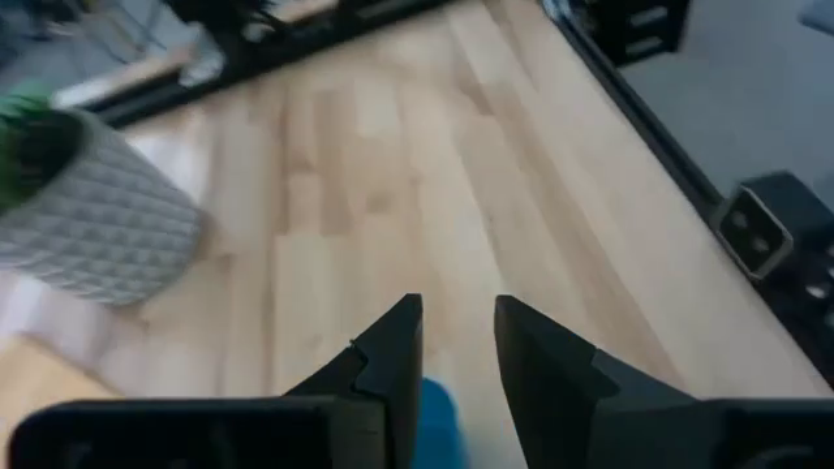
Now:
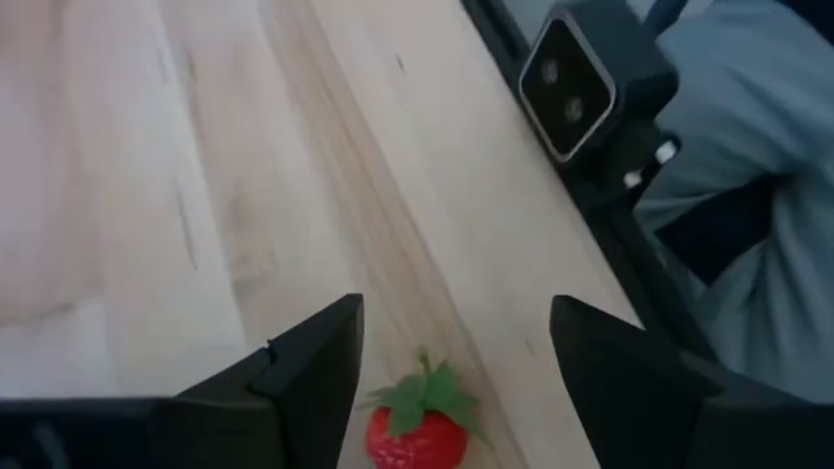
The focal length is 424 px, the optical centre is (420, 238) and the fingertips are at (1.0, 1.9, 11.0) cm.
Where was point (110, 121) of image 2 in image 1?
[446, 247]
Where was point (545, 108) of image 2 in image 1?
[738, 243]
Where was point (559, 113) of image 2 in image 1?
[750, 247]
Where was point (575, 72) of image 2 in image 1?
[758, 222]
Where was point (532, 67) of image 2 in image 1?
[726, 217]
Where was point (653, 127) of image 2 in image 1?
[826, 256]
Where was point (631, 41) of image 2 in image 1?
[799, 202]
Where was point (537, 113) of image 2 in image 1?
[732, 246]
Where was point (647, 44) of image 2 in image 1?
[813, 204]
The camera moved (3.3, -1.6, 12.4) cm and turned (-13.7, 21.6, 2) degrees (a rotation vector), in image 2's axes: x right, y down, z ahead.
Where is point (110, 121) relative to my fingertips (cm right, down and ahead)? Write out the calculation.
In image 1: (446, 247)
Lens distortion: small
Corrected for the turn = (446, 247) rotated by (13.7, -21.6, -2) degrees = (278, 143)
Shift in x = 278 - 110 = 168 px
Pixels from centre = 278 - 420 = -142 px
Depth = (focal length * move right - pixels from centre * move ahead) / shift = (424 * 3.3 - (-142) * 12.4) / 168 = (1399.2 - (-1760.8)) / 168 = 3160 / 168 = 18.8 cm
Right of the camera ~ -14.0 cm
Down from the camera ~ -5.3 cm
From the fingertips = (right, down, depth) - fingertips = (-14.0, -5.3, 18.8) - (1.0, 1.9, 11.0) = (-15.0, -7.2, 7.8) cm
Would the fingertips close on that exact spot? no
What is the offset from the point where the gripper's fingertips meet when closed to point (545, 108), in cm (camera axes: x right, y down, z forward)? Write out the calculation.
In image 1: (738, 243)
Lens distortion: small
Corrected for the turn = (738, 243) rotated by (13.7, -21.6, -2) degrees = (538, 140)
Shift in y = 140 - 108 = 32 px
Pixels from centre = 140 - 238 = -98 px
Depth = (focal length * move down - pixels from centre * move ahead) / shift = (424 * (-1.6) - (-98) * 12.4) / 32 = (-678.4 - (-1215.2)) / 32 = 536.8 / 32 = 16.8 cm
Right of the camera = (x - centre x) * depth / focal length = (545 - 420) * 16.8 / 424 = 5.0 cm
Down from the camera = (y - centre y) * depth / focal length = (108 - 238) * 16.8 / 424 = -5.2 cm
From the fingertips = (right, down, depth) - fingertips = (5.0, -5.2, 16.8) - (1.0, 1.9, 11.0) = (4.0, -7.1, 5.8) cm
Would the fingertips close on that exact spot? no
